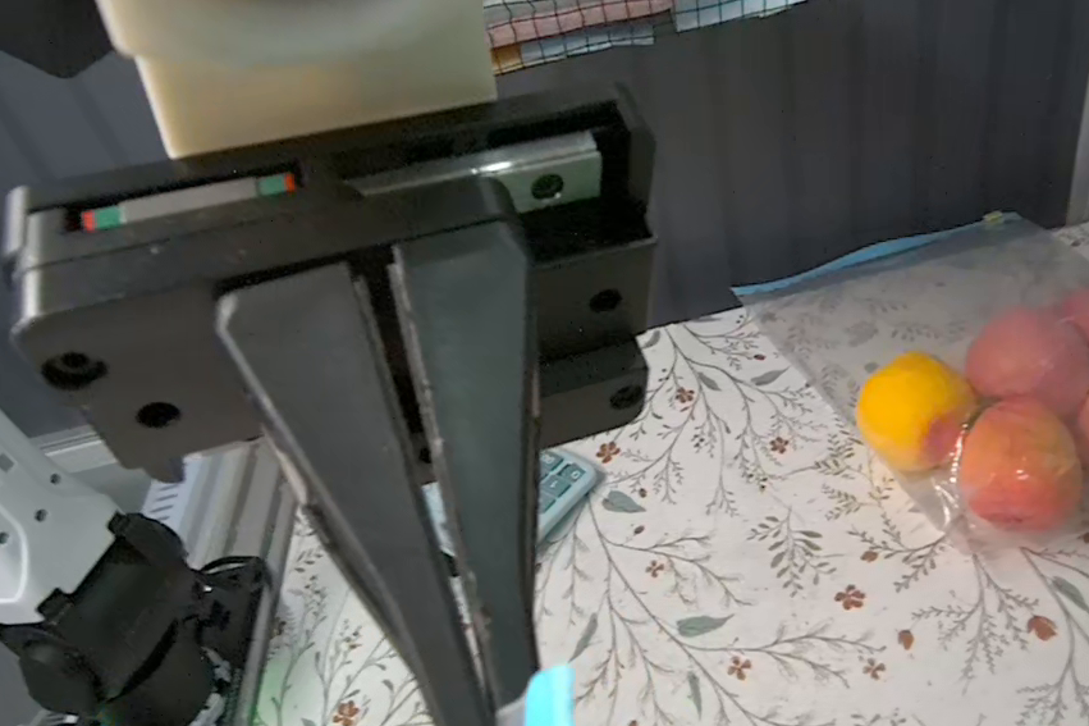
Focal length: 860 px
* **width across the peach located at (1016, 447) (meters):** 0.065
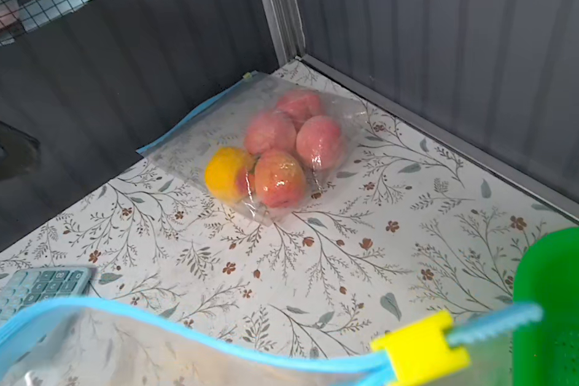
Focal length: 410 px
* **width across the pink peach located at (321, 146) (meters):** 0.065
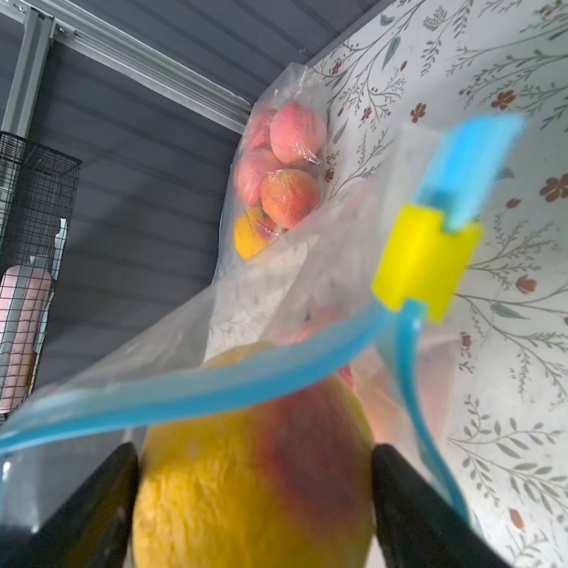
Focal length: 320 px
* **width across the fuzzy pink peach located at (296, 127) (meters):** 0.068
